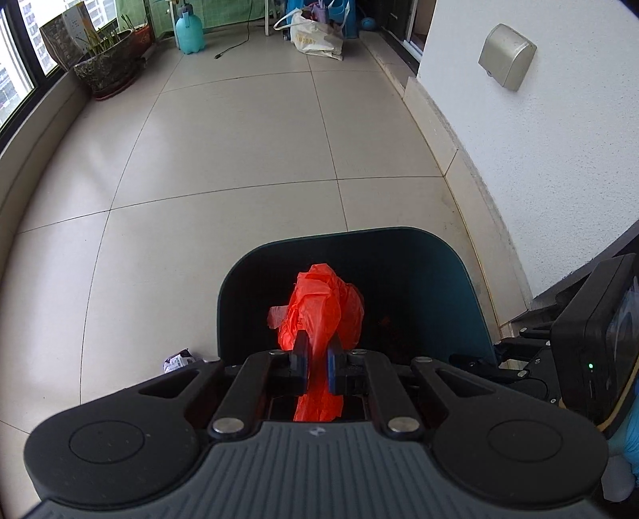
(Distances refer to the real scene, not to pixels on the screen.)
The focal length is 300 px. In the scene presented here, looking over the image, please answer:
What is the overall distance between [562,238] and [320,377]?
0.445 metres

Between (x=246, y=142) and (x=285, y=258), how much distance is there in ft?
1.920

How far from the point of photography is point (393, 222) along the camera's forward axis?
0.612 m

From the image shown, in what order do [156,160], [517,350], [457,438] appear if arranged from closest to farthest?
[457,438], [517,350], [156,160]

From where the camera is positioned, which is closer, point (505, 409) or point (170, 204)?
point (505, 409)

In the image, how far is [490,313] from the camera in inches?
20.45

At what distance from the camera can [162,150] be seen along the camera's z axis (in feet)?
2.339

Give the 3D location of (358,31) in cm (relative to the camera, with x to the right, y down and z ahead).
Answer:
(18.4, -114.6, 110.1)

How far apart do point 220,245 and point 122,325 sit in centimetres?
26.3

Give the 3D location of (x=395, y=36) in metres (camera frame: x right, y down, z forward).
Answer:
(0.336, -1.039, 1.007)

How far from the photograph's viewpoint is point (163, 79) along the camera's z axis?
931 millimetres

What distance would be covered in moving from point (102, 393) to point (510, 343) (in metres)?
0.647

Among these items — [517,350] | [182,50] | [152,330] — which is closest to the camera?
[517,350]

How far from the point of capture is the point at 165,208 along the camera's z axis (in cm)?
61.8

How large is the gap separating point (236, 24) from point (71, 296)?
149.5cm

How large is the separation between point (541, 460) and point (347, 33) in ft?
5.031

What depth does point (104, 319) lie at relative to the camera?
49.2 centimetres

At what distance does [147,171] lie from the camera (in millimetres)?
675

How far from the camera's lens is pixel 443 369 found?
0.087 meters

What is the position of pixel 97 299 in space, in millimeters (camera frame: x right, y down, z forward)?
(-483, 68, 510)

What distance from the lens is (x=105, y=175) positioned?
676mm

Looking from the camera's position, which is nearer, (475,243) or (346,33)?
(475,243)
